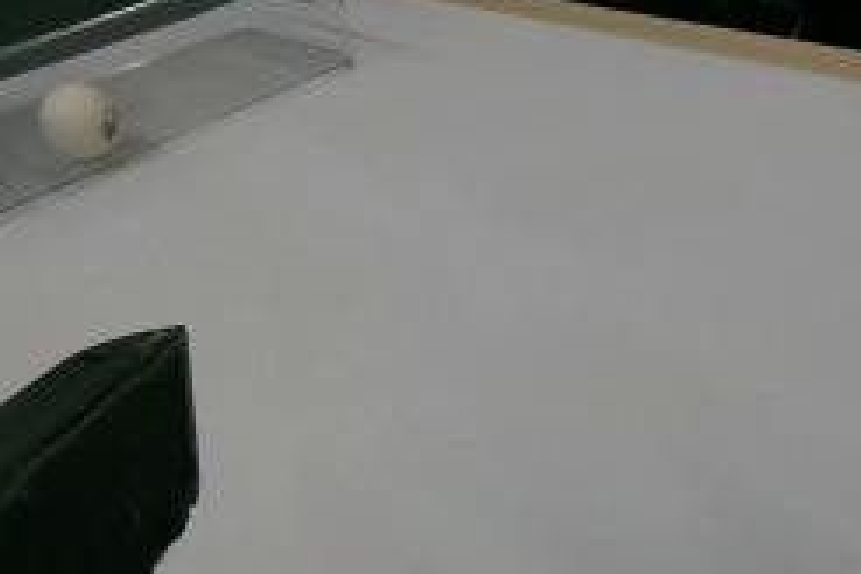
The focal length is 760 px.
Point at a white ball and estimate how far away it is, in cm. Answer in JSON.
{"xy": [78, 110], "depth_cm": 40.8}
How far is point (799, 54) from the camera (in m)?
0.482
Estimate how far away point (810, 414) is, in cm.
23.1
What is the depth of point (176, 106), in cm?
46.1
